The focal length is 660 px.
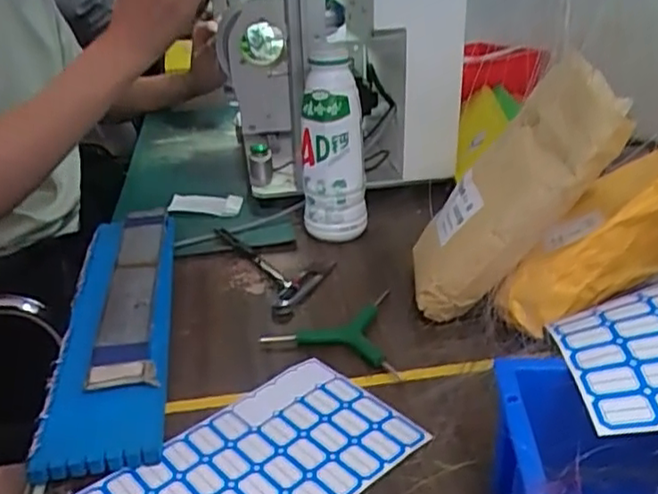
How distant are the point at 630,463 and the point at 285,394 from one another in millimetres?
236

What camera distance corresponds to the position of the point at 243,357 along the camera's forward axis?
1.758 feet

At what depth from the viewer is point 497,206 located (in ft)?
1.685

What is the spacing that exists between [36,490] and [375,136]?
55.3 cm

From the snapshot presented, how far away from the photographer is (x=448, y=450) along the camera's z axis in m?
0.424

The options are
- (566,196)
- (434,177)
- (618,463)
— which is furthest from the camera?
(434,177)

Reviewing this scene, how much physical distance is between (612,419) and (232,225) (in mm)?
486

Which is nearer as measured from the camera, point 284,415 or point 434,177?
point 284,415

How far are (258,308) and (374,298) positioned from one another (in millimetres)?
105

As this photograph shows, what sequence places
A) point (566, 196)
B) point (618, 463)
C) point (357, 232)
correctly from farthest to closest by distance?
1. point (357, 232)
2. point (566, 196)
3. point (618, 463)

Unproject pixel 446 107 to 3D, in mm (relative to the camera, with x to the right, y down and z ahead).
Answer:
(130, -155, 729)

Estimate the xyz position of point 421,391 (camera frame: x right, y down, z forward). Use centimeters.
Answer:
(6.7, 10.5, 47.7)

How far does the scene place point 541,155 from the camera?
0.491m

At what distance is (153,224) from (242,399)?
282 millimetres

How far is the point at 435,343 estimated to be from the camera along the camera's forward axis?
0.537m

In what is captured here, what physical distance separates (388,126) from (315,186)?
182 mm

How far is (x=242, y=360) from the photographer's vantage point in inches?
21.02

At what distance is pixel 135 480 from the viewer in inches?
16.27

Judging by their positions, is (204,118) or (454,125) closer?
(454,125)

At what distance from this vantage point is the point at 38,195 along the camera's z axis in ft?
2.816

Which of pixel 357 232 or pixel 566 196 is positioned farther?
pixel 357 232

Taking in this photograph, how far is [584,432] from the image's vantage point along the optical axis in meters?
0.328

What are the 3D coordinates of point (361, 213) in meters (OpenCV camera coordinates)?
(0.034, -0.035, 0.695)
